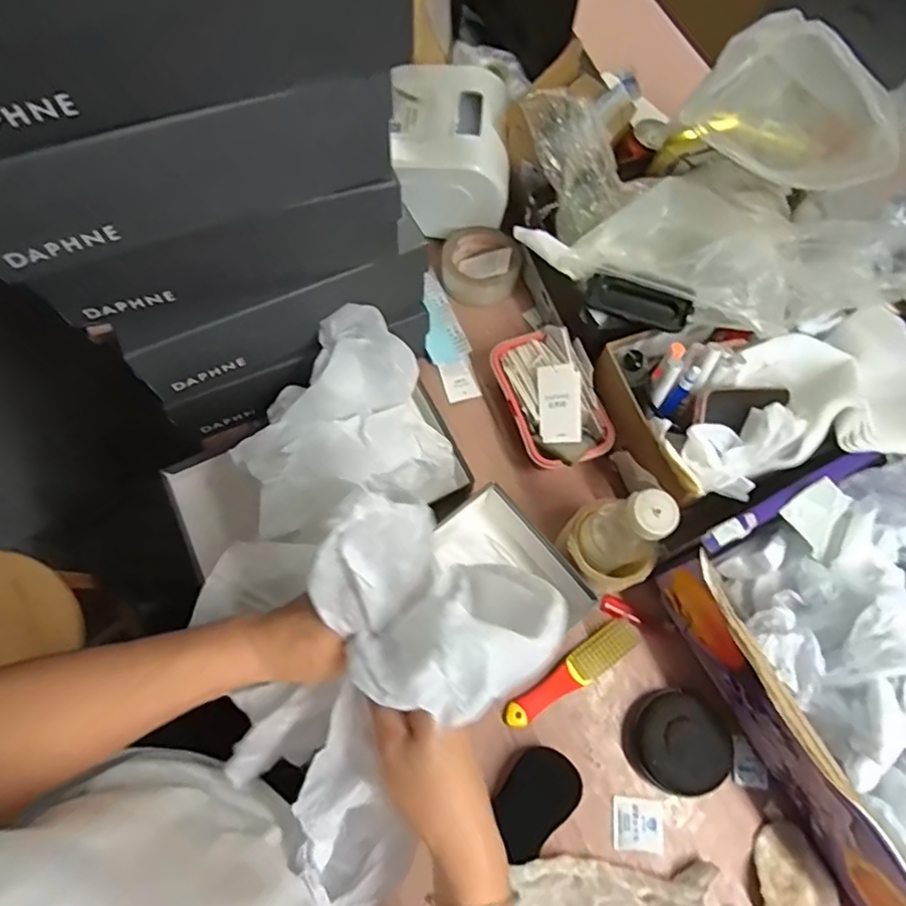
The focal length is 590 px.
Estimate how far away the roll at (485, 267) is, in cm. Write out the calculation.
Opposite edges: (440, 267), (521, 267)
Physical span parallel to the image plane ≈ 10.7 cm
Span in the image = 521 − 440 = 81 px
Depth = focal length × physical span / span in the image = 590 × 10.7 / 81 = 77.9 cm
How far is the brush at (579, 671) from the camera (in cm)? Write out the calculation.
Opposite edges: (509, 726), (638, 619)
Physical span parallel to the image plane ≈ 17.3 cm
Span in the image = √((638 − 509)² + (726 − 619)²) = 168 px
Depth = focal length × physical span / span in the image = 590 × 17.3 / 168 = 60.8 cm
